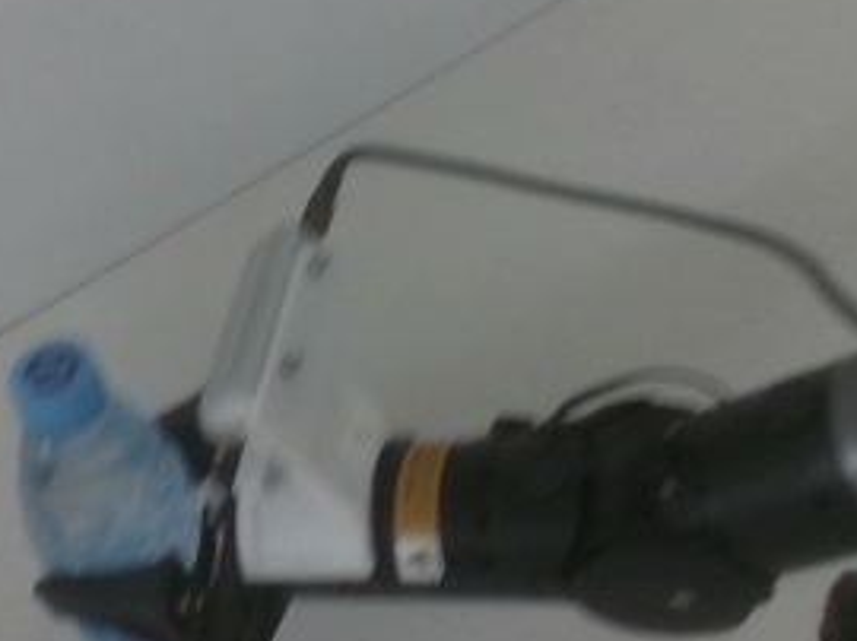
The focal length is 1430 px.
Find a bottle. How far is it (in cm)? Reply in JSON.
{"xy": [103, 480], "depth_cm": 47.7}
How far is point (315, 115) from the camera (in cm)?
79.5
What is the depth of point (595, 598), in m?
0.456
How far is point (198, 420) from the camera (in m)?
0.495
